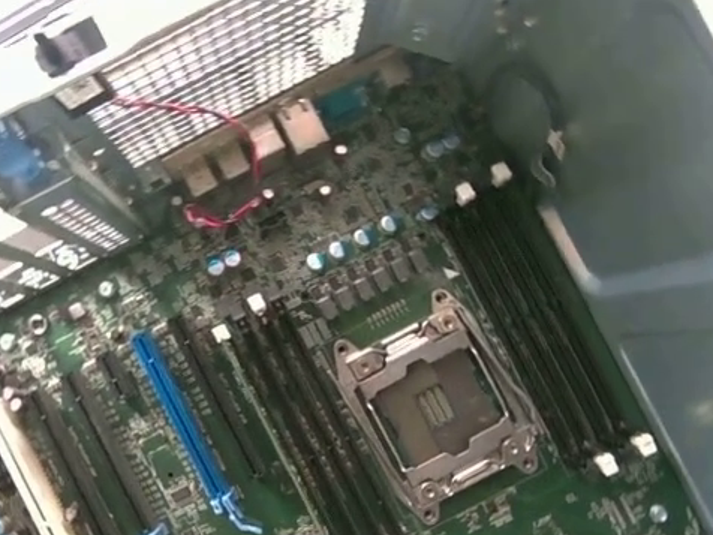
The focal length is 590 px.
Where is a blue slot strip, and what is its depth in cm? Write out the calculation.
Position in the image: (222, 498)
Edge pixels: (134, 336), (243, 531)
Span in the image = sqrt((243 - 134)^2 + (531 - 336)^2) = 223 px
Physical span: about 11.0 cm
Depth = focal length * physical span / span in the image = 590 * 11.0 / 223 = 29.1 cm
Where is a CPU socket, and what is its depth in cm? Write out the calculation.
Position in the image: (442, 411)
Edge pixels: (402, 332), (479, 479)
Span in the image = sqrt((479 - 402)^2 + (479 - 332)^2) = 166 px
Physical span: about 8.3 cm
Depth = focal length * physical span / span in the image = 590 * 8.3 / 166 = 29.5 cm
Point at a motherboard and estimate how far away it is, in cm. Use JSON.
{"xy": [361, 376], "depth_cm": 29.7}
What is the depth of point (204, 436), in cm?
30.3
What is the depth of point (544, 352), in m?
0.296
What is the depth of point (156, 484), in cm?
30.4
